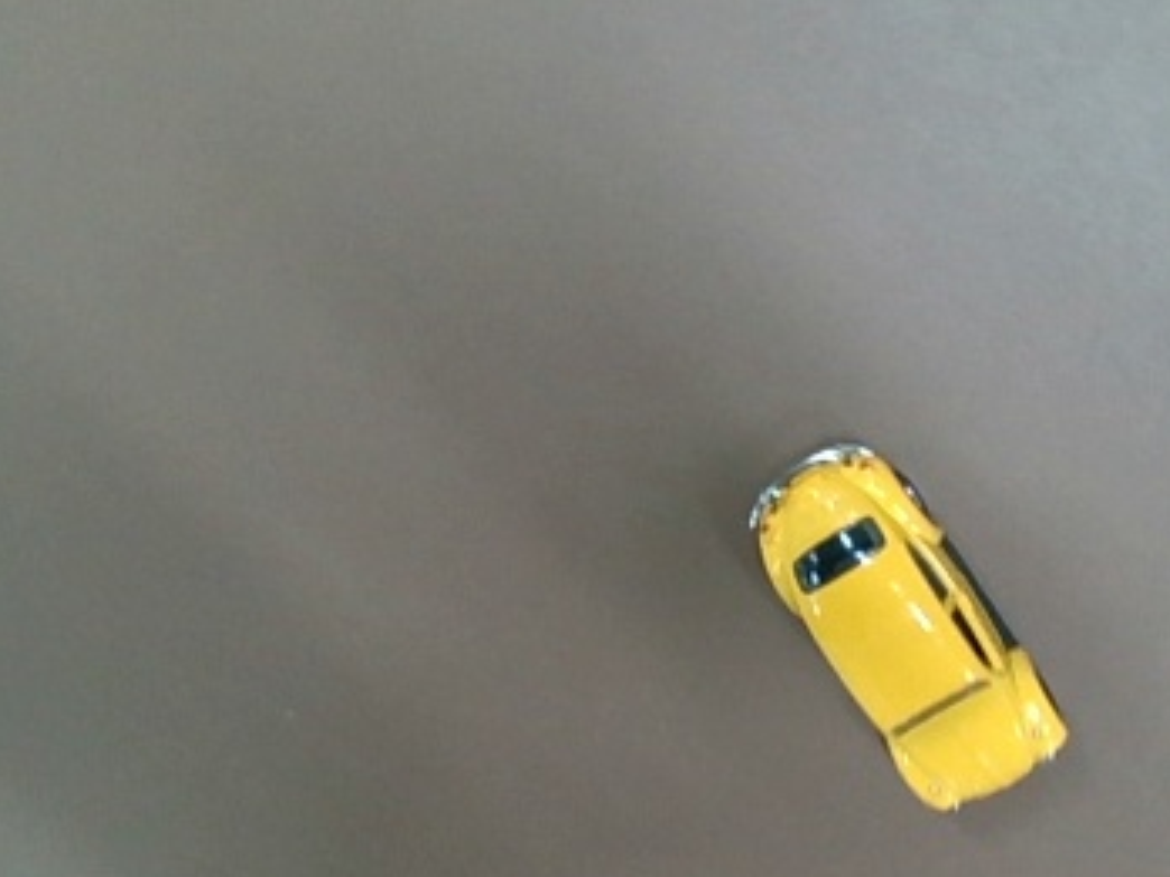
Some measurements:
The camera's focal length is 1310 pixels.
Q: Longest side of the yellow beetle car — how long?
A: Around 4.2 inches
Q: Looking at this photo, what's the depth of the yellow beetle car?
A: Around 13.4 inches
Q: In this image, is the yellow beetle car narrower than 4 inches? (Y/N)
A: Y
